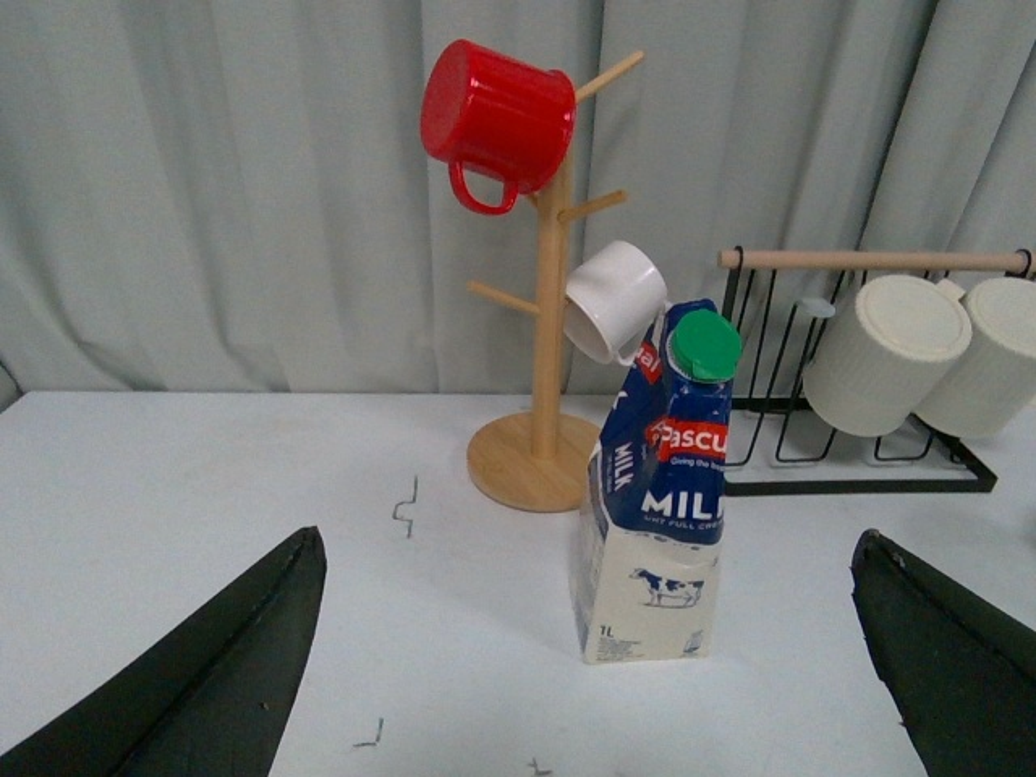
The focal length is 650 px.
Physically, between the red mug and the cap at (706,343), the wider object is the red mug.
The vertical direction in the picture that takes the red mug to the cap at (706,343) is down.
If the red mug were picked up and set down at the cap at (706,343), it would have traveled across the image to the right.
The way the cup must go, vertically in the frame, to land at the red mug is up.
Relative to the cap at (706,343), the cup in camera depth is farther.
